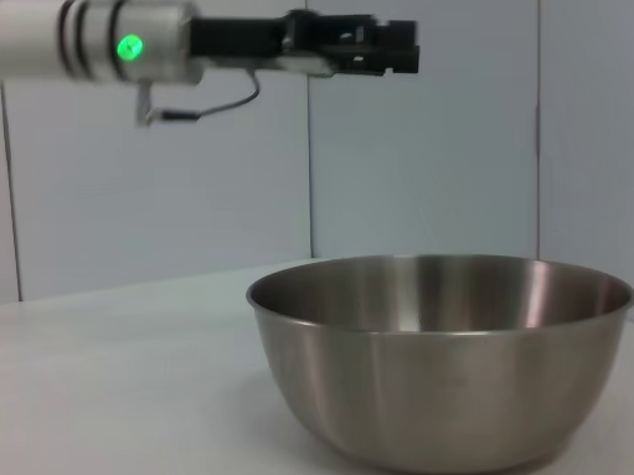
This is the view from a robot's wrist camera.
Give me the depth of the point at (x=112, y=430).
approximately 48.5 centimetres

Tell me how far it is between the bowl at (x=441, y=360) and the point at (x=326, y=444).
approximately 9.9 centimetres

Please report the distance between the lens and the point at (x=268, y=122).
approximately 102.8 centimetres

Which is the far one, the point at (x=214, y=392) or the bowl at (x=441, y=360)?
the point at (x=214, y=392)

